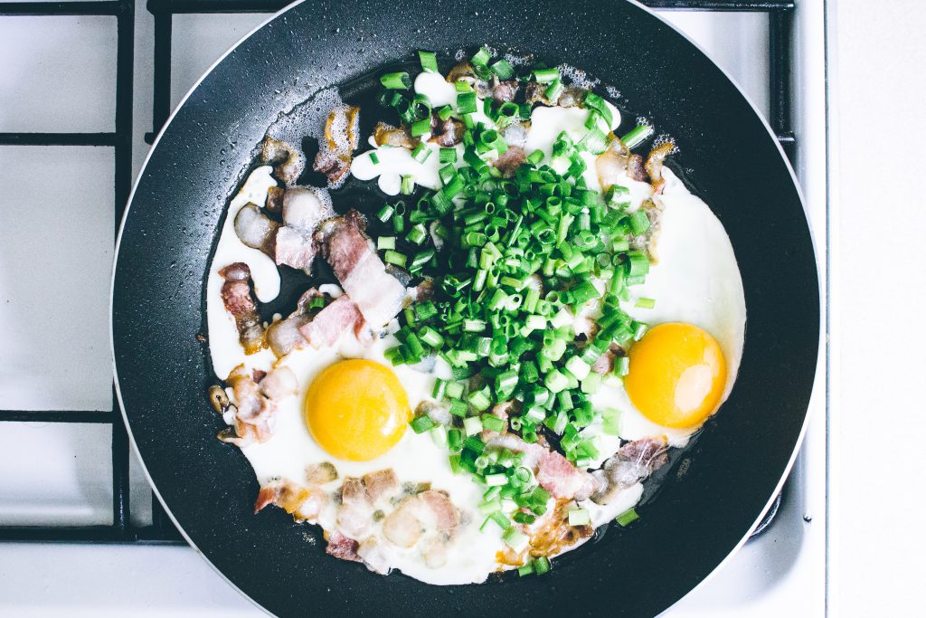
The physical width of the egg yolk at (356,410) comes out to 39mm.
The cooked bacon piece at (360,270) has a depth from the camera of 304mm.
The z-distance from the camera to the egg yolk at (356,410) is 295mm.
